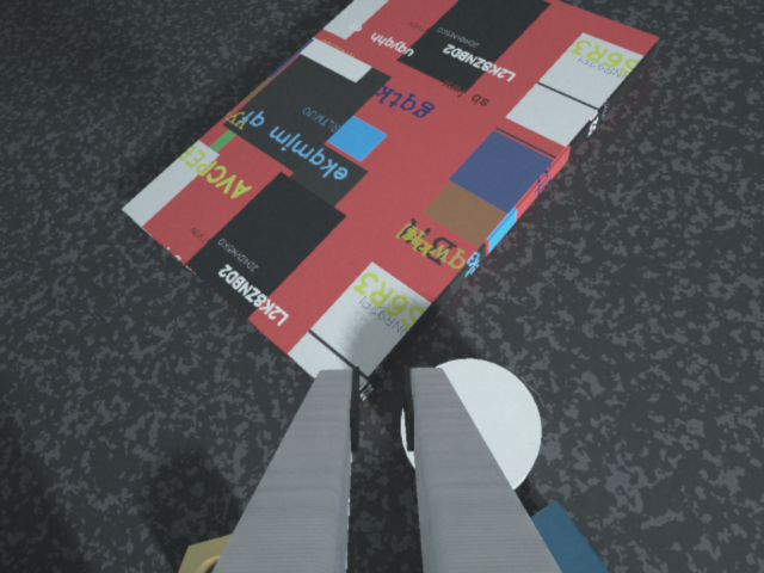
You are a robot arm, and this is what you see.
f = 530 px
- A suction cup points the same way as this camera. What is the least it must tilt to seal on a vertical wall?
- 62 deg.
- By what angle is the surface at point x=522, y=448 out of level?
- 0 deg.
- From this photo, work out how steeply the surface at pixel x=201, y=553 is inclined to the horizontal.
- 1 deg.
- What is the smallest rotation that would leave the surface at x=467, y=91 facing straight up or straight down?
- 0 deg.
